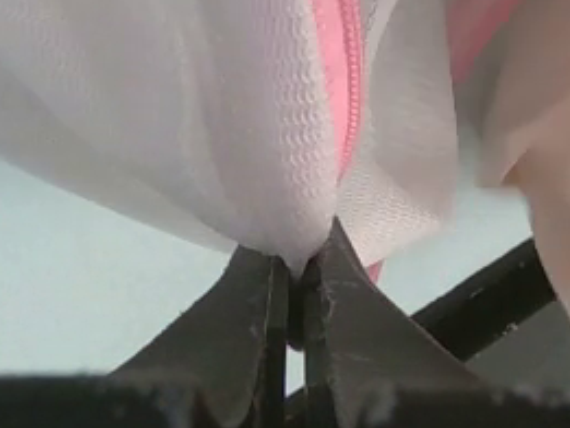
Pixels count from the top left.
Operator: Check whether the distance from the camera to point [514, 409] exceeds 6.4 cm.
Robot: No.
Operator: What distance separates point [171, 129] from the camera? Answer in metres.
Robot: 0.113 m.
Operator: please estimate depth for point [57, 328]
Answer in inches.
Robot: Estimated at 8.7 in.
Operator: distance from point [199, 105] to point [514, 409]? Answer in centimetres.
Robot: 8.0 cm
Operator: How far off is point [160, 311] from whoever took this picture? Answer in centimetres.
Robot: I'd say 23.6 cm.
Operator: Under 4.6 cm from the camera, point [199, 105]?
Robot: No.
